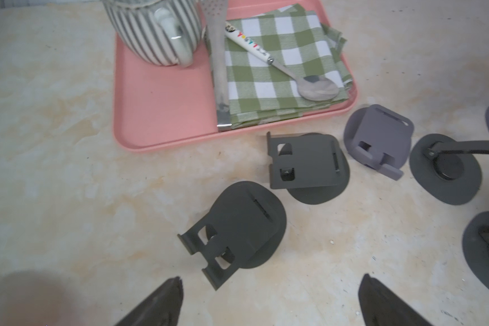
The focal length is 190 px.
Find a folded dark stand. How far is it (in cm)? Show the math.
Location: (238, 229)
Endpoints: (203, 255), (280, 201)
Apparent span = sqrt((280 - 203)^2 + (255 - 201)^2) = 94 px
Actual span: about 9.2 cm
Depth = focal length * actual span / apparent span = 190 * 9.2 / 94 = 18.6 cm
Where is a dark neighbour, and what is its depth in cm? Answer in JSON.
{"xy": [308, 164], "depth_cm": 20.4}
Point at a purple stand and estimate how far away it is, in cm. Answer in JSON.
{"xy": [378, 141], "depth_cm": 21.7}
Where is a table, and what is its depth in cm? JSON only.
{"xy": [76, 187], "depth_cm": 20.7}
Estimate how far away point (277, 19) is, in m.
0.274
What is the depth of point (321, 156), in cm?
20.7
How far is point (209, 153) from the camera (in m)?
0.224
